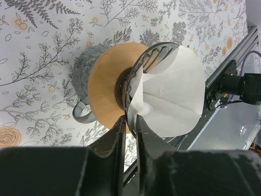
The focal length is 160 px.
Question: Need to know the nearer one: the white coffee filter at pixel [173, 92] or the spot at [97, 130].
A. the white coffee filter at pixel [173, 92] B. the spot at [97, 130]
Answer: A

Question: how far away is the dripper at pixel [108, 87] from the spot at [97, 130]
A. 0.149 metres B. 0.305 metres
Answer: A

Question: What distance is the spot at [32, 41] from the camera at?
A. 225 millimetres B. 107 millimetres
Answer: A

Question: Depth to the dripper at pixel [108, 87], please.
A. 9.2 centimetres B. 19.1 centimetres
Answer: B

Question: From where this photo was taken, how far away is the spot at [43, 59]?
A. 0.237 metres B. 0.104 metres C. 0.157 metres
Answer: A

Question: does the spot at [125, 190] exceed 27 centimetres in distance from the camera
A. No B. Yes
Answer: B

